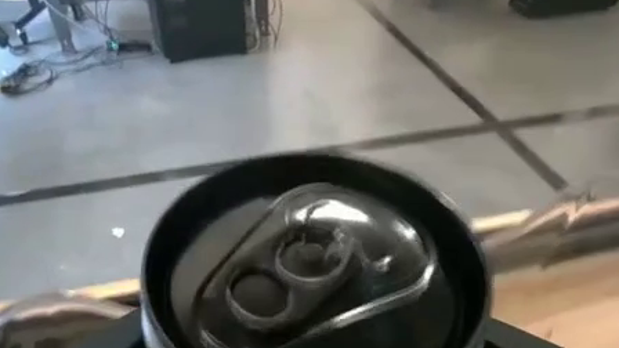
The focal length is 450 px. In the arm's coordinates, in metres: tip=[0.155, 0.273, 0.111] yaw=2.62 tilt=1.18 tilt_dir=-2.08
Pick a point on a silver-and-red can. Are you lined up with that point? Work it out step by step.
Silver-and-red can: at (315, 276)
Spot straight below the gripper: (306, 317)
Offset right in the picture ≈ 0.000 m
Offset up in the picture ≈ -0.015 m (measured parallel to the ground, though from here the point appears above the landing spot)
Picture right, in the arm's axes = (cos(yaw), sin(yaw)) = (cos(2.62), sin(2.62)) = (-0.867, 0.498)
Picture up, in the arm's axes = (-sin(yaw), cos(yaw)) = (-0.498, -0.867)
Move = offset right · picture right + offset up · picture up = 0.000 · (-0.867, 0.498) + (-0.015) · (-0.498, -0.867) = (0.007, 0.013) m
Goal = tip + move = (0.155, 0.273) + (0.007, 0.013) = (0.162, 0.286) m
Length of the move = √(0.007² + 0.013²) = 0.015 m
Lined up (within 0.02 m)? 0.015 < 0.02, so yes
